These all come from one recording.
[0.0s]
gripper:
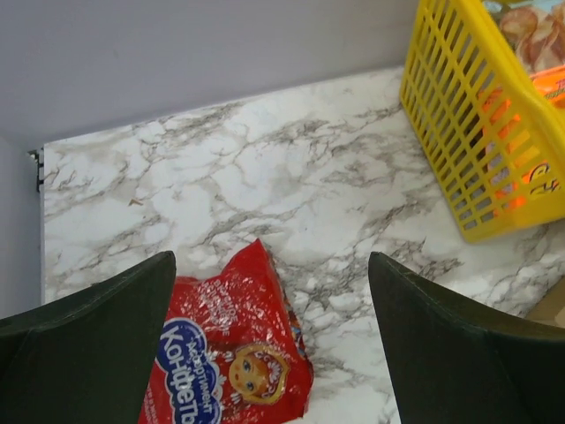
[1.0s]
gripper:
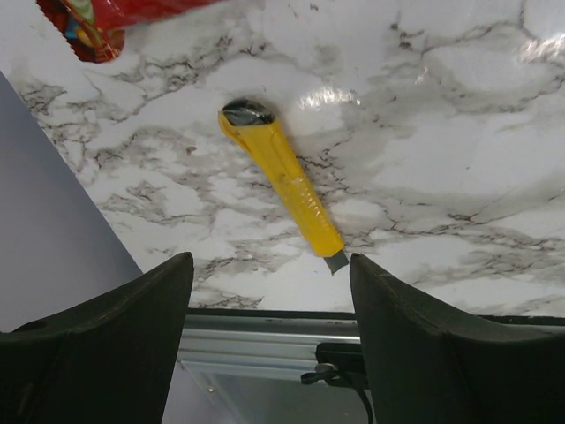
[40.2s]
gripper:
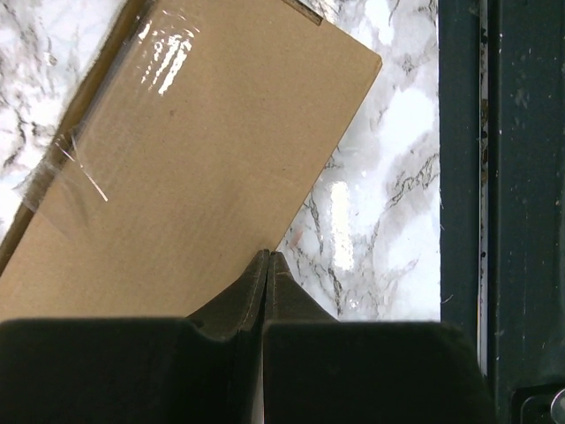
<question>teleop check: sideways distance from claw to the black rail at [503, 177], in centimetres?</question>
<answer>Right: 14.5 cm</answer>
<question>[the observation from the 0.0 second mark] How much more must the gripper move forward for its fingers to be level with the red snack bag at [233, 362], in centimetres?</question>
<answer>About 3.7 cm</answer>
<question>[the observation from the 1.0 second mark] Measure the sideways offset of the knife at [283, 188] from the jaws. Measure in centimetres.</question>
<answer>Right: 0.5 cm</answer>
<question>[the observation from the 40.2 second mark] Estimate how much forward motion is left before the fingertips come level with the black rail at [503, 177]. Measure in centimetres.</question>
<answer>About 7.7 cm</answer>
